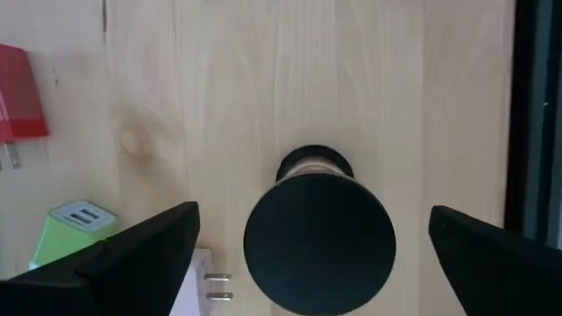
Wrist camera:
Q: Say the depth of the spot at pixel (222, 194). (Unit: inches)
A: Depth: 8.0in.
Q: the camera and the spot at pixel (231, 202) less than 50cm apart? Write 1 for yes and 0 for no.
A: 1
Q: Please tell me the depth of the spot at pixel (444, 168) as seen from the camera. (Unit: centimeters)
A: Its depth is about 19.0cm.
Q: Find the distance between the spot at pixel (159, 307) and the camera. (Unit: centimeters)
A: Somewhere near 8.3cm.
